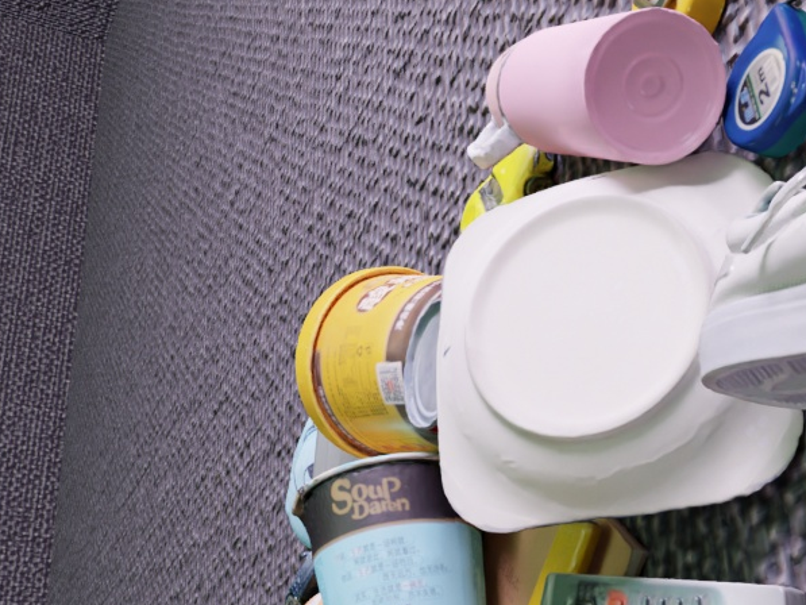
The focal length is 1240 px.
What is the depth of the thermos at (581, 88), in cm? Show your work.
Edges: (484, 89), (726, 84)
Real size across the view ≈ 11.9 cm
Size in pixels = √((726 − 484)² + (89 − 84)²) = 242 px
Distance = focal length × real size / size in pixels = 1240 × 11.9 / 242 = 61.0 cm
